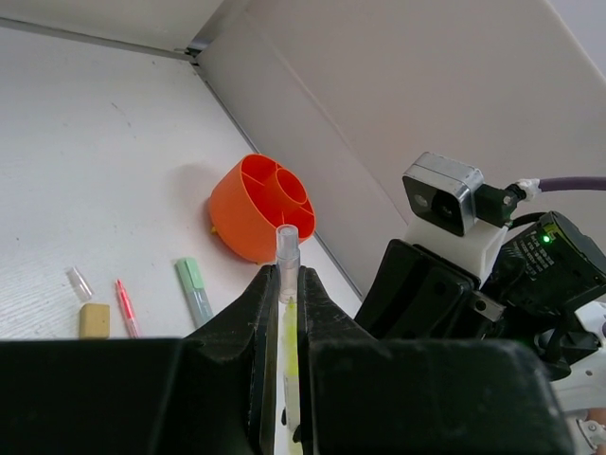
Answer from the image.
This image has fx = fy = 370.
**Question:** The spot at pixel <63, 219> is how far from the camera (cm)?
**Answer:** Depth: 37.8 cm.

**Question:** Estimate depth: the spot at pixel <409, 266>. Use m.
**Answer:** About 0.225 m from the camera.

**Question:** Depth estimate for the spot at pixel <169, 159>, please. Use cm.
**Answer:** Approximately 54.8 cm.

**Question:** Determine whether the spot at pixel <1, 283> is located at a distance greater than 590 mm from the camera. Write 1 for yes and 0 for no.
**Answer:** 0

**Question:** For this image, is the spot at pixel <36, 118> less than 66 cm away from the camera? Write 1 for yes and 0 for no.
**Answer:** 1

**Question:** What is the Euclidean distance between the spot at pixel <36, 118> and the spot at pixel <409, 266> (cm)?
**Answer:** Around 44.0 cm.

